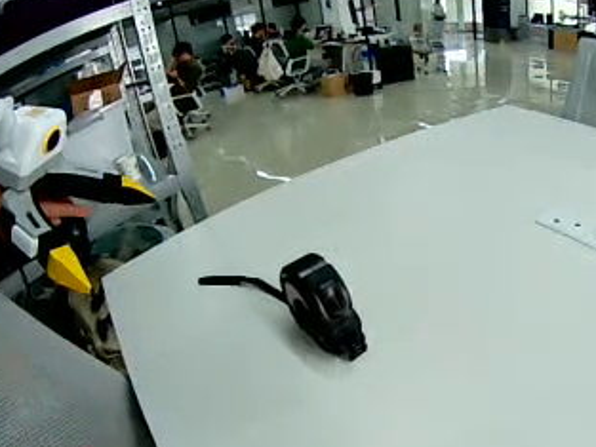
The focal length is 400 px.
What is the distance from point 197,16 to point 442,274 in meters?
6.821

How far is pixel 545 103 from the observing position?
3.558 metres

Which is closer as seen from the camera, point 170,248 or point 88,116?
point 170,248

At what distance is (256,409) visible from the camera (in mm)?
353

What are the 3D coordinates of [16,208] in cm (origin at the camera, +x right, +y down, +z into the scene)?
(-26.7, -2.9, 31.6)

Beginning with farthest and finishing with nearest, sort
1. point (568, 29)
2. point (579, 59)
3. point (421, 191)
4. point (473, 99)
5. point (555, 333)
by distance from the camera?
1. point (568, 29)
2. point (473, 99)
3. point (579, 59)
4. point (421, 191)
5. point (555, 333)

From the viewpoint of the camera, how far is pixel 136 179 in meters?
1.280

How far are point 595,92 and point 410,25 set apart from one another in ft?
18.650

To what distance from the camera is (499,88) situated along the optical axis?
13.472 ft

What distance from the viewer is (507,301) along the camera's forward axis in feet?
1.318

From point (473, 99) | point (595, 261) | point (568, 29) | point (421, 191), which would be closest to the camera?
point (595, 261)

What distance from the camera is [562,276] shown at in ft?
1.362

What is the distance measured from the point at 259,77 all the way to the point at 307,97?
3.436 feet

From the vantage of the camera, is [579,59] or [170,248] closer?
[170,248]

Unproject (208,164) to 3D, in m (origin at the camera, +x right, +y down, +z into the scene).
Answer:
(-0.840, -0.570, 3.726)

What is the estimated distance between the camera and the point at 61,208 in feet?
1.203

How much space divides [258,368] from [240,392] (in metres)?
0.035

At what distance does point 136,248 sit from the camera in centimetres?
147.2

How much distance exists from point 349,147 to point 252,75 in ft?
10.629

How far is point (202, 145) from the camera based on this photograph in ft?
14.276

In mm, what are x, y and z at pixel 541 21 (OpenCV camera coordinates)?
(3608, -3444, 5009)

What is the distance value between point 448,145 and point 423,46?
5.341 meters

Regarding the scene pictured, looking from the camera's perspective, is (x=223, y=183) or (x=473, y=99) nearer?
(x=223, y=183)
